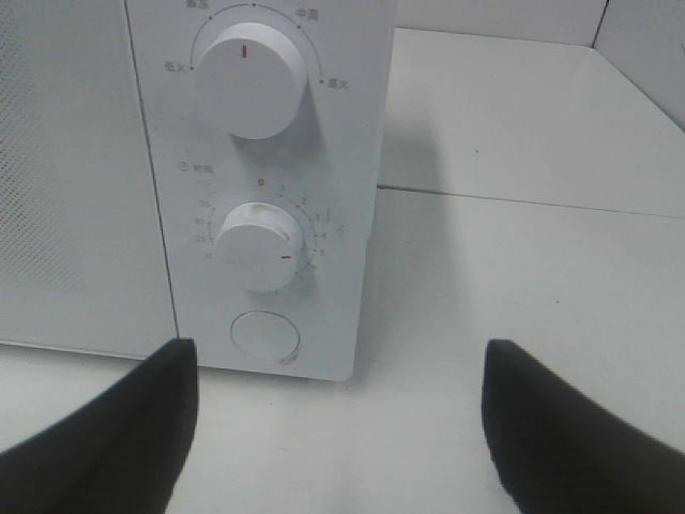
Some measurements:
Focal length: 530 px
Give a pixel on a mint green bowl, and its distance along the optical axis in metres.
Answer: can't see any mint green bowl
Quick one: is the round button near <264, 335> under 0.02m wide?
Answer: nope
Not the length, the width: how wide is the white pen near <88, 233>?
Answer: not in frame
